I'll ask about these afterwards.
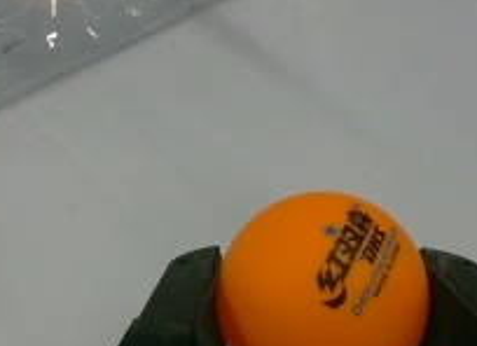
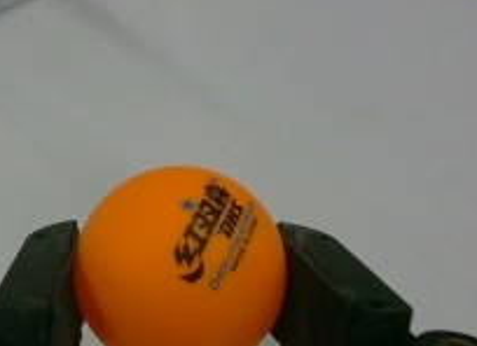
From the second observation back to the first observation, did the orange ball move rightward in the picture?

yes

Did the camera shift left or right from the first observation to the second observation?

right

